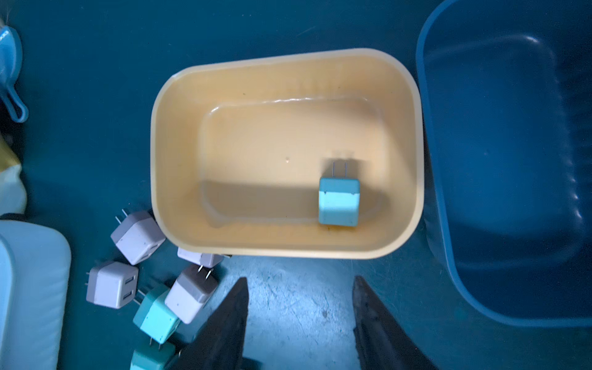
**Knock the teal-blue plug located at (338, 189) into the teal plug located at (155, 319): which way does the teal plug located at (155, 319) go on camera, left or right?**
left

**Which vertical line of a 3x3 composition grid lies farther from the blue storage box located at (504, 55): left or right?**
left

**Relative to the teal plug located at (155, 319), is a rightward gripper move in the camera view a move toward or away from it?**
away from

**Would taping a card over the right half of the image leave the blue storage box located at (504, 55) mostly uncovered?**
no

